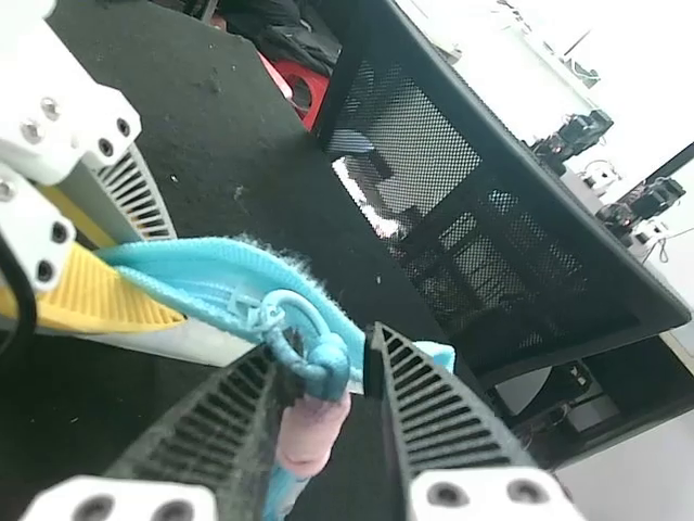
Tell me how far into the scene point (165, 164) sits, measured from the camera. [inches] 17.0
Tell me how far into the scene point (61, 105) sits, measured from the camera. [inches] 5.2
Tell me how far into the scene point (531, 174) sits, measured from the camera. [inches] 19.5
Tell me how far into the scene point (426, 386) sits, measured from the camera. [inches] 4.1
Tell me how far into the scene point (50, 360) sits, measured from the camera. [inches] 10.6
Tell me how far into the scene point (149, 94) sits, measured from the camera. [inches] 18.9
